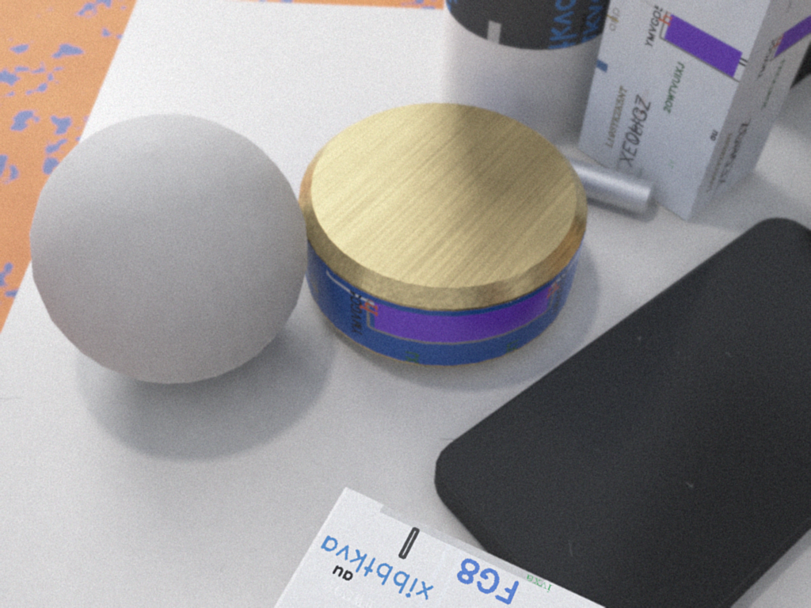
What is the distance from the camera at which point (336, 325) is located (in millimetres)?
264

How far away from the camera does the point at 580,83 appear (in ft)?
1.026

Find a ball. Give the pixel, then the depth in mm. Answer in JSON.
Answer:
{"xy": [169, 248], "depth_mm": 206}

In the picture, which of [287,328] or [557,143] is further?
[557,143]

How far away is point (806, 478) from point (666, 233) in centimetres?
9.7

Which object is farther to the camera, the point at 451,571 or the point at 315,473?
the point at 315,473

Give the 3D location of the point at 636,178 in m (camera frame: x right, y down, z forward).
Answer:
(0.077, -0.042, 0.299)

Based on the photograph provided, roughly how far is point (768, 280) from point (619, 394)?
0.068 metres

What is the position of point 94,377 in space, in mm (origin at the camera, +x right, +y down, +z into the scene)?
(-90, 21, 258)

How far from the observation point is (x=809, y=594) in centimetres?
22.2

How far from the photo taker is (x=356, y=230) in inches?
9.78

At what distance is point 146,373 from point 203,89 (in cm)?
15.3

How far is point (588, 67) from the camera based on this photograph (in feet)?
1.015

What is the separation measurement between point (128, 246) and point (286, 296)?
0.140 ft

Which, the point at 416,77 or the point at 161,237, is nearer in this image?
the point at 161,237

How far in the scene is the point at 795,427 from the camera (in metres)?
0.243

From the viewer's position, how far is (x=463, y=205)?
25.6 cm

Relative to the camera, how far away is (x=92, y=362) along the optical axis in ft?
0.856
